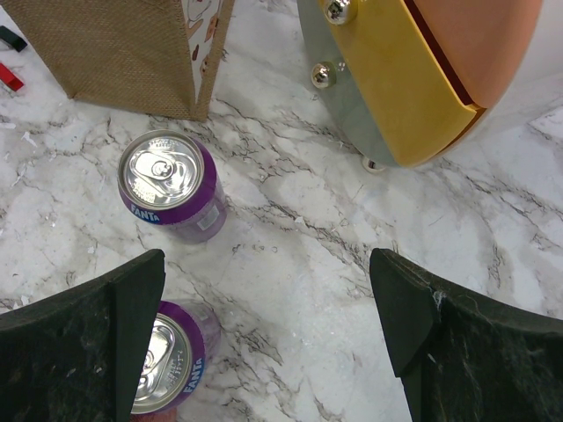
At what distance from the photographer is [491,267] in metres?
0.337

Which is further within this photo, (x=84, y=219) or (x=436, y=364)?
(x=84, y=219)

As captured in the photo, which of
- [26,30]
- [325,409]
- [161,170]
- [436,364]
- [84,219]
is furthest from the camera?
[84,219]

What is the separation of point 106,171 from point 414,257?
12.12 inches

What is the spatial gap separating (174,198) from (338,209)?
0.173 metres

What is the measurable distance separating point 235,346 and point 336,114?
232mm

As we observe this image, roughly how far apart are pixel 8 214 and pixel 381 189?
354 millimetres

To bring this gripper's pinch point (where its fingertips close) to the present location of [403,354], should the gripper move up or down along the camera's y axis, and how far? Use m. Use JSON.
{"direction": "down", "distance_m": 0.028}

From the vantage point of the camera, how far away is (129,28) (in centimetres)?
24.0

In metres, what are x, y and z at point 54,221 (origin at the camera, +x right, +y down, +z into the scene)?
(-0.211, 0.009, 0.316)

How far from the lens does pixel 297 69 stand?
0.371 m

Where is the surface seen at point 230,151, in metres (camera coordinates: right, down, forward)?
(-0.053, -0.061, 0.344)

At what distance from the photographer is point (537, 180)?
0.362 metres

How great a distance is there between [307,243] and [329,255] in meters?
0.023

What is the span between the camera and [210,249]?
321 mm

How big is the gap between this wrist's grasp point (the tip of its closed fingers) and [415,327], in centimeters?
6.8

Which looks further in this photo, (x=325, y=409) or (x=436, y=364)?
(x=325, y=409)

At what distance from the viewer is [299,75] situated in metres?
0.370

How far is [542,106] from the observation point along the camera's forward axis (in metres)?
0.208

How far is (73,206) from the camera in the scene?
321mm

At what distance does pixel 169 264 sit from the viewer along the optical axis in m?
0.316

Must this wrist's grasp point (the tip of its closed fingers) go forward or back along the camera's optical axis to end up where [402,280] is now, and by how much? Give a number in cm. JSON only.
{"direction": "back", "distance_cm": 3.8}

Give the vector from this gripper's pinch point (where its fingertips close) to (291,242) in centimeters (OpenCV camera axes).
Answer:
(1.5, 1.0, 17.9)

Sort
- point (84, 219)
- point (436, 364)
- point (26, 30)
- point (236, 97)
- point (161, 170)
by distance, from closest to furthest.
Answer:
point (436, 364)
point (161, 170)
point (26, 30)
point (84, 219)
point (236, 97)

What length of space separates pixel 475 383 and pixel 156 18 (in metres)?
0.255

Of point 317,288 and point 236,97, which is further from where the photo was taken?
point 236,97

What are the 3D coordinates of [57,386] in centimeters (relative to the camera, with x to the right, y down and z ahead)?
(-5.0, 3.8, 7.5)
